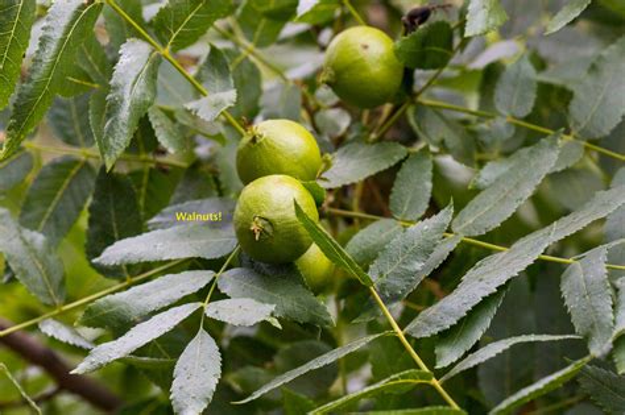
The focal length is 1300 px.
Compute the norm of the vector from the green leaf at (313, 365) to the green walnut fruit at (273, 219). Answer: 7.4 cm
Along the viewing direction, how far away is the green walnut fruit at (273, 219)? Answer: 59.9 cm
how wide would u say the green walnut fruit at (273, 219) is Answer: 3.9 cm
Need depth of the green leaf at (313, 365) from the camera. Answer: 56.7 cm
